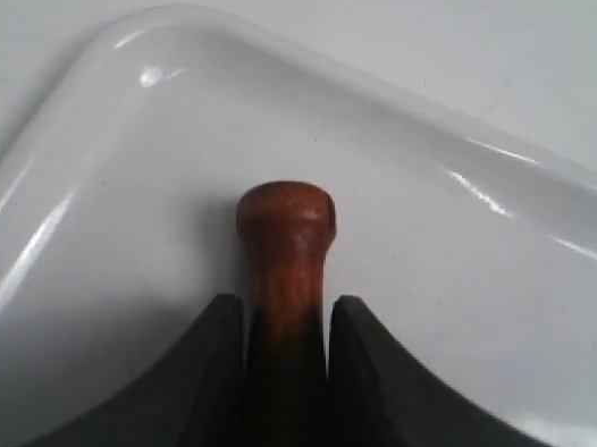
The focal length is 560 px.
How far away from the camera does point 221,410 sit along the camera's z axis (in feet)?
0.300

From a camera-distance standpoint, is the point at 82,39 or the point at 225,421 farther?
the point at 82,39

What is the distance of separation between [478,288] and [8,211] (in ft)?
0.376

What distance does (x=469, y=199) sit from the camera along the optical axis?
0.493ft

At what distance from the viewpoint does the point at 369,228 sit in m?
0.143

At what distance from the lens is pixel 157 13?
0.490 ft

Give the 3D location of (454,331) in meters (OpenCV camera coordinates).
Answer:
(0.038, 0.026, 0.138)

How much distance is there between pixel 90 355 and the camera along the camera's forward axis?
0.123m

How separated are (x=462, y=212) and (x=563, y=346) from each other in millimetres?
40

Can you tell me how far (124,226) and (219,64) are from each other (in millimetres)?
51

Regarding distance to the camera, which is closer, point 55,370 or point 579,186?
point 55,370

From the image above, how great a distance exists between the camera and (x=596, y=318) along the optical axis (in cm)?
14.6

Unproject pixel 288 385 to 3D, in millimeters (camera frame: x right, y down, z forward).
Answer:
(-2, 31, 108)

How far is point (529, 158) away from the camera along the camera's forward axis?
0.511 ft

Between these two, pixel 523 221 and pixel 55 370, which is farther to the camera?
pixel 523 221

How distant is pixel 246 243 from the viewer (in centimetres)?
12.3

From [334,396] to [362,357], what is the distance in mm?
26

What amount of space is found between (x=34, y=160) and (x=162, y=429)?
9.0cm

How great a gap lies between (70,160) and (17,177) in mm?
12

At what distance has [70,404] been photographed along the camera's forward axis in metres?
0.119

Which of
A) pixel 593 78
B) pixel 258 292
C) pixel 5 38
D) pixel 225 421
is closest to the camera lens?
pixel 225 421

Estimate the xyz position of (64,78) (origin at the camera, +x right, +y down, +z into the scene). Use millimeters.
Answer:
(-58, -36, 138)

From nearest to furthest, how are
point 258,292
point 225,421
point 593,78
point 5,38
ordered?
point 225,421 → point 258,292 → point 5,38 → point 593,78
